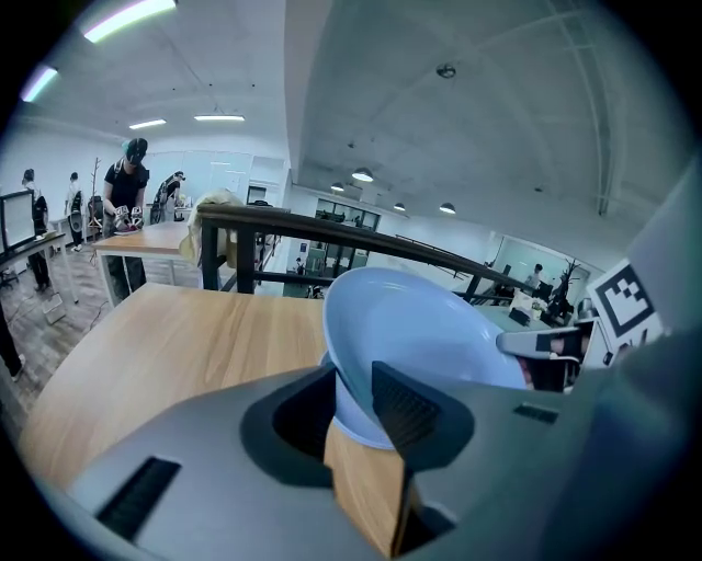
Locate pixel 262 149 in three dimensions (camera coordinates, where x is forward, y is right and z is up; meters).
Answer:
(3.344, -2.305, 3.463)

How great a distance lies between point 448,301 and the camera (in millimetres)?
213

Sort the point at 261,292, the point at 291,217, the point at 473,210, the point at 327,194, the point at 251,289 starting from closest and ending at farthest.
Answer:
the point at 291,217 → the point at 251,289 → the point at 261,292 → the point at 473,210 → the point at 327,194

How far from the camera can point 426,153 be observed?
343.8 centimetres

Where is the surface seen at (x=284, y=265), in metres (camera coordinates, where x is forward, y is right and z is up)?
(2.628, -1.097, 0.256)

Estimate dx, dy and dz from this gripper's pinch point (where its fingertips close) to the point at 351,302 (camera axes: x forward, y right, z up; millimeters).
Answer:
(53, -7, 31)

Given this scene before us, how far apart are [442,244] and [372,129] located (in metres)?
4.530

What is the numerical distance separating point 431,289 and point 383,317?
0.313 feet

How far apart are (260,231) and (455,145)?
445.6 centimetres

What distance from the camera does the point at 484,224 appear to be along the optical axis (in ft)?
14.486

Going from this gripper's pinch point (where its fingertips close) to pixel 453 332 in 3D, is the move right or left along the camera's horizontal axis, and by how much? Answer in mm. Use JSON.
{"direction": "right", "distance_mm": 122}

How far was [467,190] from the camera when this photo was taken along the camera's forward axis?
4228 millimetres

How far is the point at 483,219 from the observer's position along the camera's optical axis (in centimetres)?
436.3

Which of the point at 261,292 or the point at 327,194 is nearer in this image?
the point at 261,292

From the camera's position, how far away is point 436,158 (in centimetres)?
347.0

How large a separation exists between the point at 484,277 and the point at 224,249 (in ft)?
5.270

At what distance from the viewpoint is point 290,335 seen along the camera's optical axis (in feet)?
1.217

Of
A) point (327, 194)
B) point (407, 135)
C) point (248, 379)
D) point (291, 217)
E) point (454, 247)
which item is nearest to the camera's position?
point (248, 379)

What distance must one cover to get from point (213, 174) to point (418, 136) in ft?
17.070

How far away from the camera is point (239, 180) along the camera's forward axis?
11.602ft

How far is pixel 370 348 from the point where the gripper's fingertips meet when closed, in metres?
0.041

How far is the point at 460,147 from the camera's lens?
2.678 metres

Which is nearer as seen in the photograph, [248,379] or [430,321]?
[430,321]

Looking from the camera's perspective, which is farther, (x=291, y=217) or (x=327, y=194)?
(x=327, y=194)

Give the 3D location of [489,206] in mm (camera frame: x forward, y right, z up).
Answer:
(3913, 4255, 2290)

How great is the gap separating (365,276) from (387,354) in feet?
0.294

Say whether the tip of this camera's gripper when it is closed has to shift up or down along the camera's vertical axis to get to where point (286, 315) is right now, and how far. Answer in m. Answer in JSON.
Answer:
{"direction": "down", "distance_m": 0.043}
